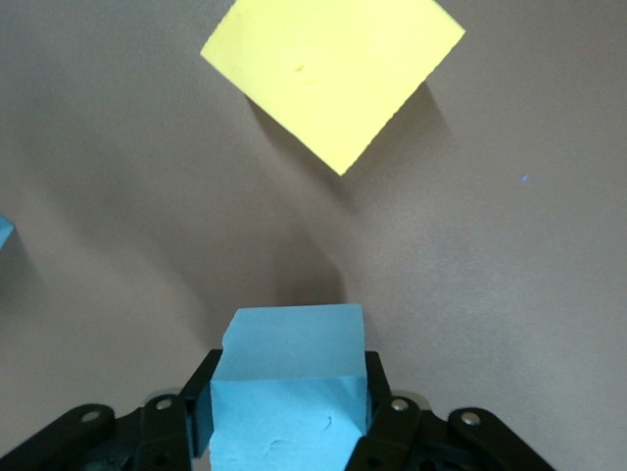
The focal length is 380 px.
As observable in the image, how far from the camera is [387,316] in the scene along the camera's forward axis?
0.202 meters

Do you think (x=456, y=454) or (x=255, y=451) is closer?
(x=456, y=454)

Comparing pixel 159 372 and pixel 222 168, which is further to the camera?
pixel 159 372

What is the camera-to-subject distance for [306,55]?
0.120m

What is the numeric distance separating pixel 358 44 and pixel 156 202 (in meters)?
0.129

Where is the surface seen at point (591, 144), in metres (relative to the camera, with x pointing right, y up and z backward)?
(0.130, 0.045, -0.179)

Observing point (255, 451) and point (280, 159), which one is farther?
point (280, 159)

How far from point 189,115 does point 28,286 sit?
13.2 cm

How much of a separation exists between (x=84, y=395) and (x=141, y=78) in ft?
0.599

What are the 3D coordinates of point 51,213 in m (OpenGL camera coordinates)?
(-0.140, 0.014, -0.199)

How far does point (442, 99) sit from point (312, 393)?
0.142 meters

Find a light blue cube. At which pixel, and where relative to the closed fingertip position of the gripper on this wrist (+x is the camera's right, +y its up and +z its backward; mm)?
(290,392), offset (2, 11, 37)

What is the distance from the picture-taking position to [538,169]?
0.598 ft

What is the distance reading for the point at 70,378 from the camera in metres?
0.220

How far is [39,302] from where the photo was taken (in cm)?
21.1

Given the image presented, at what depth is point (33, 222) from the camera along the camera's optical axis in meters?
0.201

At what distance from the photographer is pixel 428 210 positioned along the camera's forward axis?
0.621ft

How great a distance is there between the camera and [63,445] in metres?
0.096
